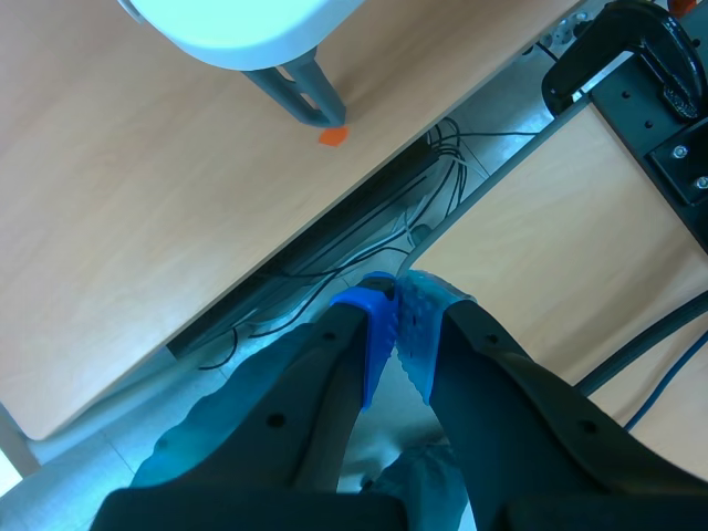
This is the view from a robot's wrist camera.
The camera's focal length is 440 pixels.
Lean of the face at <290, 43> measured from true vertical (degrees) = 12
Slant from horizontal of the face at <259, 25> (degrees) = 21
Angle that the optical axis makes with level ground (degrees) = 77
